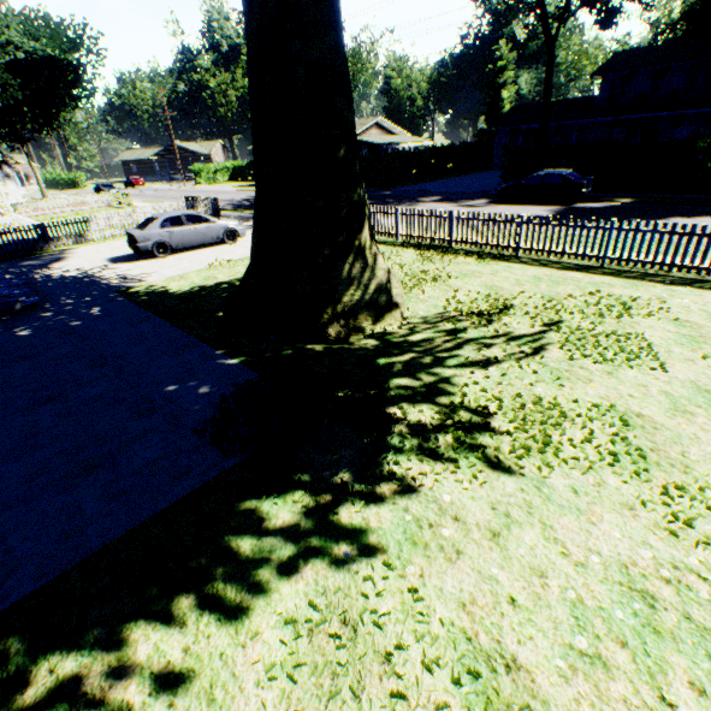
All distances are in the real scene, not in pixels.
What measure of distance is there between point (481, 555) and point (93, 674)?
3.43 meters

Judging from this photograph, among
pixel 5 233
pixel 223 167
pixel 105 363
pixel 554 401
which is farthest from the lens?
pixel 223 167

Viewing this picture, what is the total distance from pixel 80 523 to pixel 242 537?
194 cm

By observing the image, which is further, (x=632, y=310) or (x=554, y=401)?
(x=632, y=310)

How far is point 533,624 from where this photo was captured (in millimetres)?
3174

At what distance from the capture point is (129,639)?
10.6 feet

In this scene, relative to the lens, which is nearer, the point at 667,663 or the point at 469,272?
the point at 667,663

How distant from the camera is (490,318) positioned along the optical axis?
8.47 metres

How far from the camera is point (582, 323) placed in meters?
8.11

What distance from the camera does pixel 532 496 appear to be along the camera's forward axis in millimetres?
4303

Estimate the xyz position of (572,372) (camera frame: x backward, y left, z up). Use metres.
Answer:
(-6.47, -3.61, -0.28)

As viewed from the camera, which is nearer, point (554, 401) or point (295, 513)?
point (295, 513)

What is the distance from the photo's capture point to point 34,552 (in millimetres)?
4015

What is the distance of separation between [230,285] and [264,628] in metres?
10.3

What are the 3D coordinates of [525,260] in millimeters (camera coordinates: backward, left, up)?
(-12404, -5426, 3042)

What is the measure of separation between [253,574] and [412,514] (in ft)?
5.63

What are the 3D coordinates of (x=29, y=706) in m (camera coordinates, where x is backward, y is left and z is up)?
(-2.86, 2.46, -2.65)

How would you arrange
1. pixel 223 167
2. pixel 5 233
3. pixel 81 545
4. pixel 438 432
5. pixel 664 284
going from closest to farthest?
pixel 81 545 < pixel 438 432 < pixel 664 284 < pixel 5 233 < pixel 223 167

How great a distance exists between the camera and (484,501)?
4284 millimetres

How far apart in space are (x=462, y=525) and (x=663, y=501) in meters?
2.14

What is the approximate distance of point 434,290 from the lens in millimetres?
10433

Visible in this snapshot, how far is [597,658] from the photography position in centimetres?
295

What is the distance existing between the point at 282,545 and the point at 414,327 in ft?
18.2
